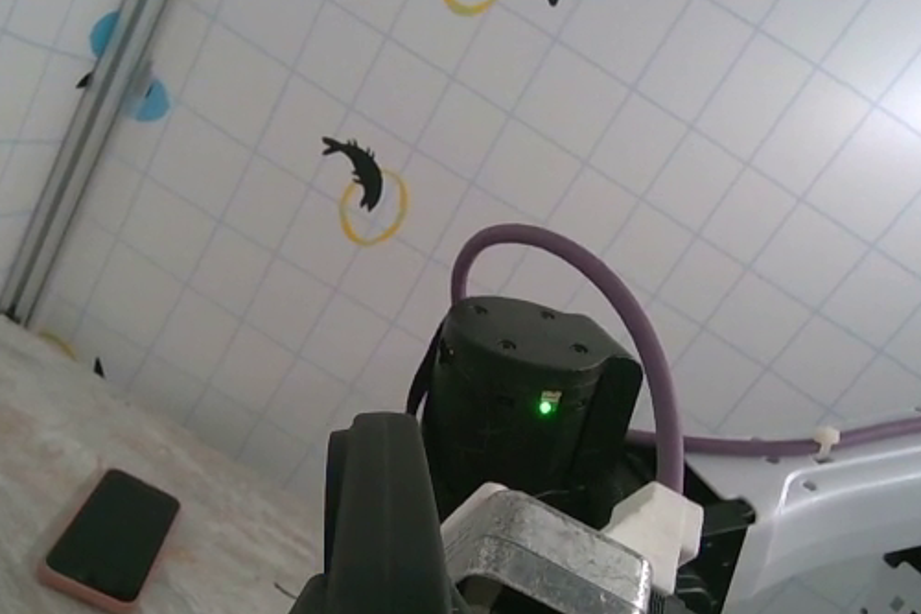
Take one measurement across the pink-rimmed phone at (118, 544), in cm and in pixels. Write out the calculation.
True size: about 7.0 cm
Edges: (71, 521), (155, 563)
Size in the image = sqrt((155 - 71)^2 + (563 - 521)^2) = 94 px
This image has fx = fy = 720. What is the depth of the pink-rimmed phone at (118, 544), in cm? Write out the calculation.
Distance = focal length * true size / size in the image = 720 * 7.0 / 94 = 53.6 cm
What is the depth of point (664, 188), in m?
0.703
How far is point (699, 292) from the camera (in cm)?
72.5
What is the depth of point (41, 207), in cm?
75.7
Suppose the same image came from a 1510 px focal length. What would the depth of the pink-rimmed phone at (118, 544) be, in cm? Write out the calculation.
Distance = focal length * true size / size in the image = 1510 * 7.0 / 94 = 112.4 cm
